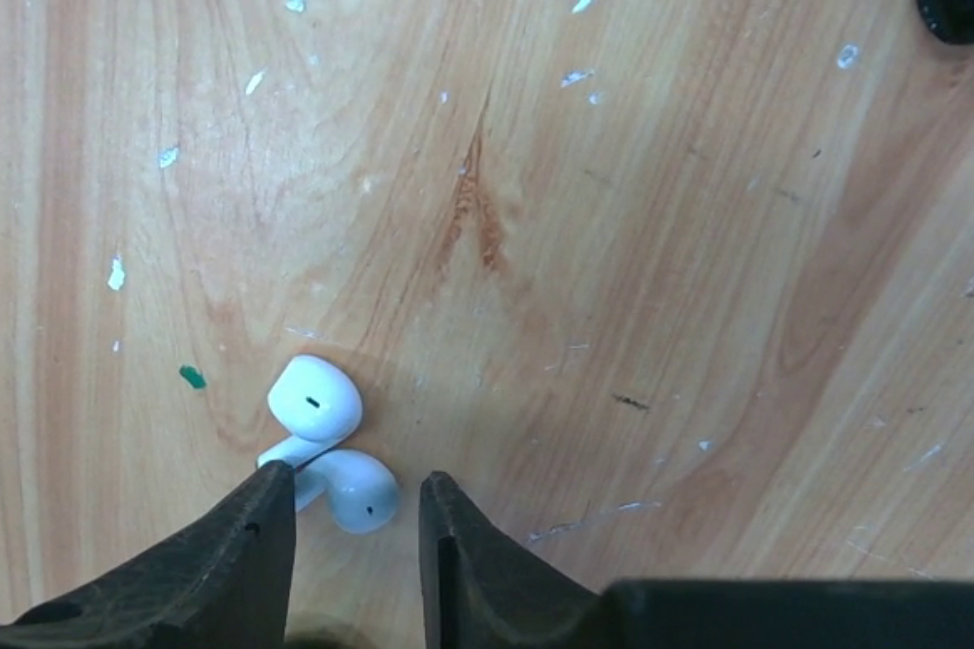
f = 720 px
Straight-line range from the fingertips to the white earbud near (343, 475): 0.3cm.
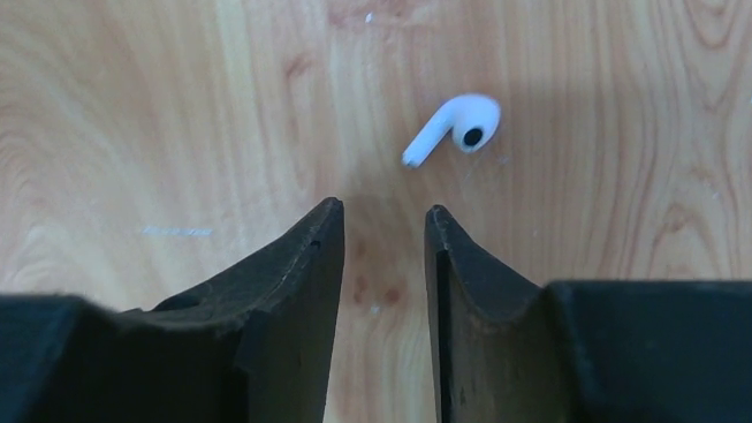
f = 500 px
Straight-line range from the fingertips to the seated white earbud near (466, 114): 3.9cm.
